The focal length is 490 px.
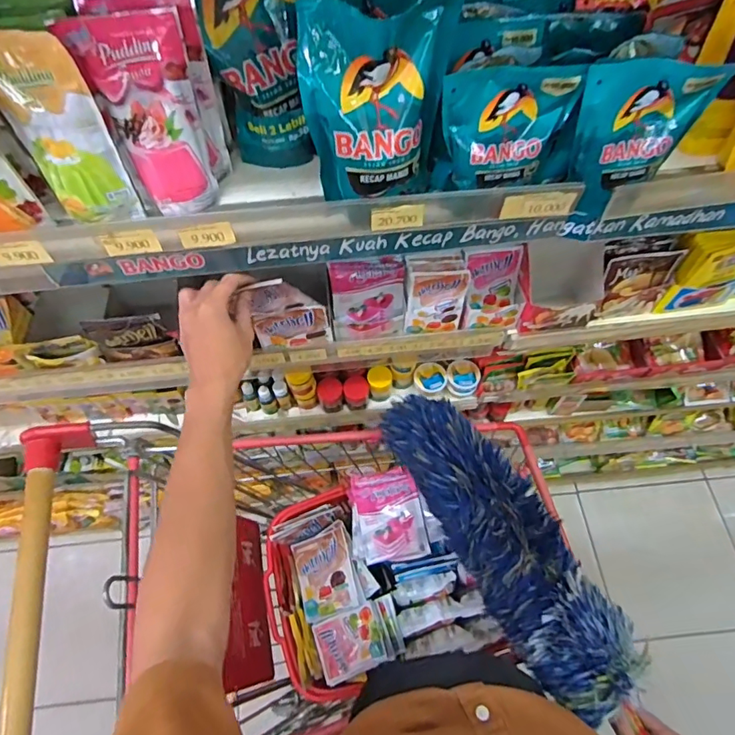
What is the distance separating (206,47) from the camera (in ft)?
1.383

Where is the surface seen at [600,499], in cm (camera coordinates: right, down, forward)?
(74.2, 42.1, 154.7)

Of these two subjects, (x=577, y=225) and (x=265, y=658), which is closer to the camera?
(x=577, y=225)

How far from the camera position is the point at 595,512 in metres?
1.537

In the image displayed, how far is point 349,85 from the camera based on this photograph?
38.7cm

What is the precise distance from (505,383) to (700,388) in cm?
49.5

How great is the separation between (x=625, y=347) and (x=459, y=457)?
492mm

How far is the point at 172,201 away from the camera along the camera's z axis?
48.4cm

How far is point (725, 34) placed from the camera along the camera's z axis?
0.437m

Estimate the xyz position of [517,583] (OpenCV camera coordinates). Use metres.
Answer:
(0.174, 0.250, 0.563)

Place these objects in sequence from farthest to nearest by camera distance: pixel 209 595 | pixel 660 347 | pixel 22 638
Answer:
pixel 660 347 > pixel 22 638 > pixel 209 595

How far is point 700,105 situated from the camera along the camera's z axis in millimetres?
403

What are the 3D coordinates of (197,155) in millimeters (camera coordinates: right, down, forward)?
(-160, -200, 457)

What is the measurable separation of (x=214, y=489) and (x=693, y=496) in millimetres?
1579

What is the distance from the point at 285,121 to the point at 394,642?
0.683 m

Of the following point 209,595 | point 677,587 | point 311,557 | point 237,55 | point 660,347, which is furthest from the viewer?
point 677,587

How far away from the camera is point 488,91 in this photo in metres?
0.396

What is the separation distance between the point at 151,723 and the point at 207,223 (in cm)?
38.6

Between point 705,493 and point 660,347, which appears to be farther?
point 705,493

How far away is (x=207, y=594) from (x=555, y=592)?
0.388 meters

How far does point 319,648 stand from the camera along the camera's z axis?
2.369ft

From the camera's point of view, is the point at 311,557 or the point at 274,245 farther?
the point at 311,557

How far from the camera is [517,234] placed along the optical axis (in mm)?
519
